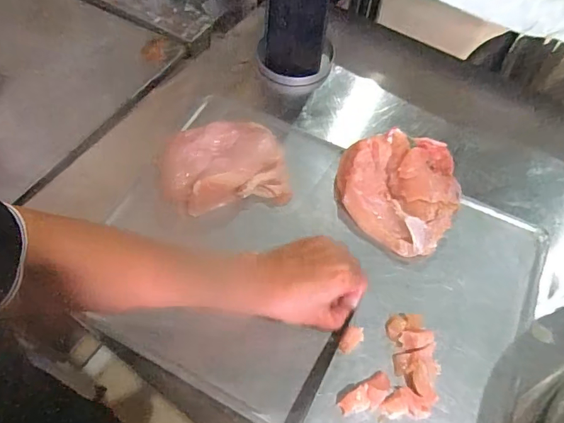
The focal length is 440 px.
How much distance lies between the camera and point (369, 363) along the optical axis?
433mm

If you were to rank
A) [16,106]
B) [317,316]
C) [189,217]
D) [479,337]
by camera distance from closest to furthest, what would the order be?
[317,316]
[479,337]
[189,217]
[16,106]

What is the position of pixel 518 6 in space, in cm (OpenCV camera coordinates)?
(29.8, -26.0, 57.7)

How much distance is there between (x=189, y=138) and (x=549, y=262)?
0.429 metres

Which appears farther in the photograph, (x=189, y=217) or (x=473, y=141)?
(x=473, y=141)

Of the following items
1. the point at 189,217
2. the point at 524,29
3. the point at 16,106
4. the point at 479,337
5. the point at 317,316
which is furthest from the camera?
the point at 16,106

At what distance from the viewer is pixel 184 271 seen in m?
0.374

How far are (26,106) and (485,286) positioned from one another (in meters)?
0.654

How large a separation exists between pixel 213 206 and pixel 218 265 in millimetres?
129

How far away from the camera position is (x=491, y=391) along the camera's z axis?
1.393 ft

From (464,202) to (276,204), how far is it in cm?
22.1

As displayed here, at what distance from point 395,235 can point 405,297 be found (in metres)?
0.068

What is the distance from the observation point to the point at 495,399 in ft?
1.379

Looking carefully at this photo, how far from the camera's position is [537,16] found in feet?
1.839

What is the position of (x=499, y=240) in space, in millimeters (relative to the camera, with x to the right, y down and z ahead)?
(244, 32, 513)

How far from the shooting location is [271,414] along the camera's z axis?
0.401m

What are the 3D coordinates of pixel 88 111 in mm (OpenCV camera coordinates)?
(-284, -147, 633)

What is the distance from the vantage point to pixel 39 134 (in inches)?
23.89

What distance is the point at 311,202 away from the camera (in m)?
0.526

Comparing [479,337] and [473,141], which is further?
[473,141]

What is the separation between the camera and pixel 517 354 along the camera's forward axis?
44.5cm

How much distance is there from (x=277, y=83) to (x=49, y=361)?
445mm
